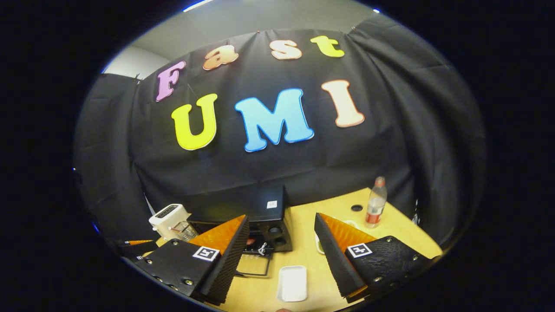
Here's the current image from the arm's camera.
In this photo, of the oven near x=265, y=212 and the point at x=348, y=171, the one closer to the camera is the oven near x=265, y=212.
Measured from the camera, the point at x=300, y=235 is 43 centimeters away.
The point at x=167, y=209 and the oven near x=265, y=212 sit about 59 centimeters from each other.
